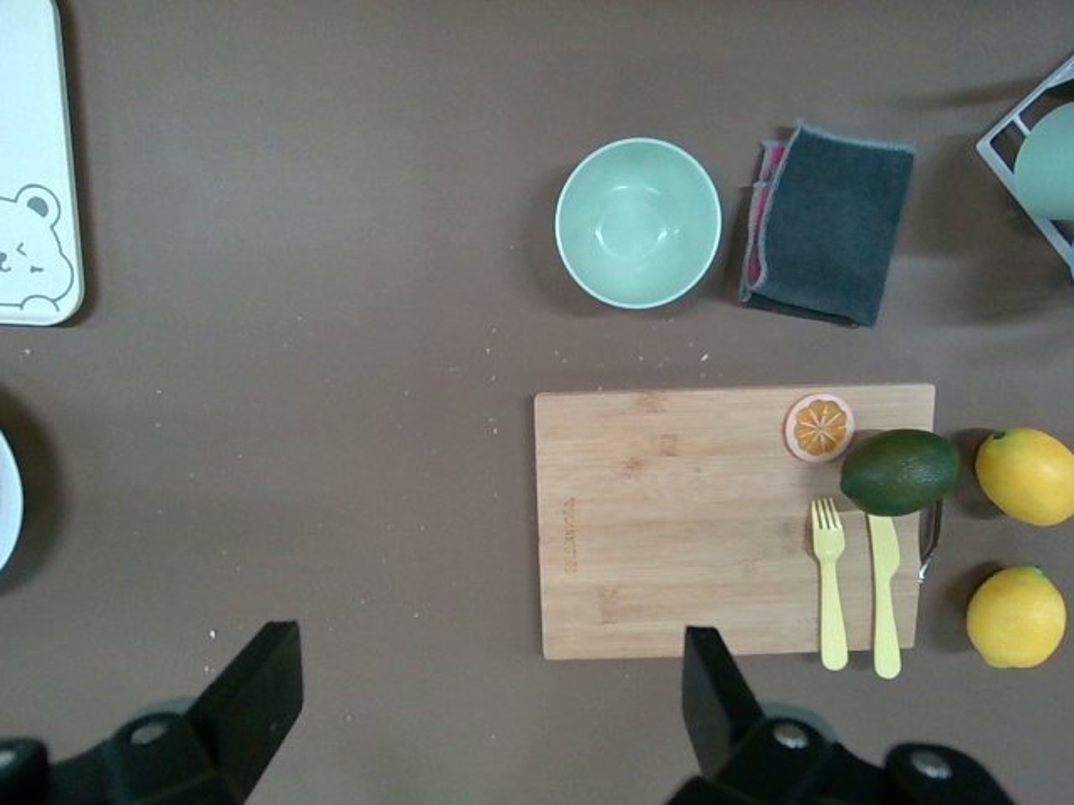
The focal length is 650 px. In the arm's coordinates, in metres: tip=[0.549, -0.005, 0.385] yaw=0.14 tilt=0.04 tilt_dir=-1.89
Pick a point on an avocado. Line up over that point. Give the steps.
Avocado: pixel (900, 470)
Where the gripper would land: (532, 407)
Offset right in the image ≈ 0.273 m
Offset up in the image ≈ -0.041 m
Image right, in the arm's axes = (cos(yaw), sin(yaw)) = (cos(0.14), sin(0.14)) = (0.990, 0.140)
Image up, in the arm's axes = (-sin(yaw), cos(yaw)) = (-0.140, 0.990)
Move = offset right * image right + offset up * image up = 0.273 * (0.990, 0.140) + (-0.041) * (-0.140, 0.990) = (0.276, -0.002) m
Target = tip + move = (0.549, -0.005) + (0.276, -0.002) = (0.825, -0.007) m
Distance to move = sqrt(0.276^2 + (-0.002)^2) = 0.276 m
Lined up to begin with (within 0.02 m)? 0.276 >= 0.02, so no
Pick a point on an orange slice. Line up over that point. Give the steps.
Orange slice: pixel (818, 426)
Where the gripper would land: (532, 407)
Offset right in the image ≈ 0.233 m
Offset up in the image ≈ -0.018 m
Image right, in the arm's axes = (cos(yaw), sin(yaw)) = (cos(0.14), sin(0.14)) = (0.990, 0.140)
Image up, in the arm's axes = (-sin(yaw), cos(yaw)) = (-0.140, 0.990)
Move = offset right * image right + offset up * image up = 0.233 * (0.990, 0.140) + (-0.018) * (-0.140, 0.990) = (0.233, 0.015) m
Target = tip + move = (0.549, -0.005) + (0.233, 0.015) = (0.782, 0.010) m
Distance to move = sqrt(0.233^2 + 0.015^2) = 0.233 m
Lined up to begin with (within 0.02 m)? 0.233 >= 0.02, so no
